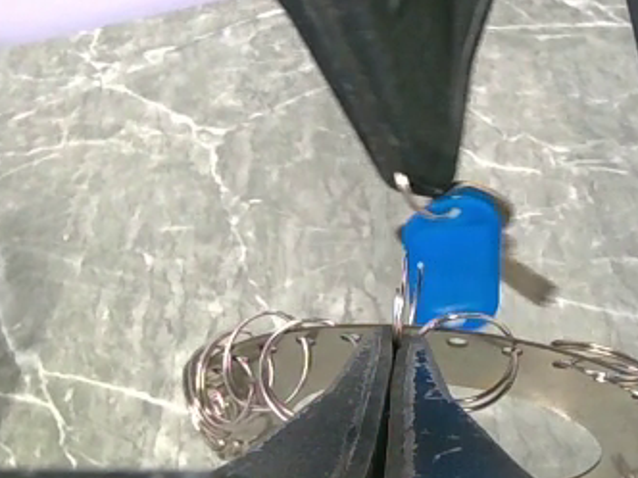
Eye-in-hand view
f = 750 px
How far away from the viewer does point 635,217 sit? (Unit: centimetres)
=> Around 42.6 centimetres.
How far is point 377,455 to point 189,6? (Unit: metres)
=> Straight line: 0.766 metres.
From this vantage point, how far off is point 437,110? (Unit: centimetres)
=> Somewhere near 15.0 centimetres.
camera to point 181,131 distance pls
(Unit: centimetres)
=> About 62.7 centimetres.
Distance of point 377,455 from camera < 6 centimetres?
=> no
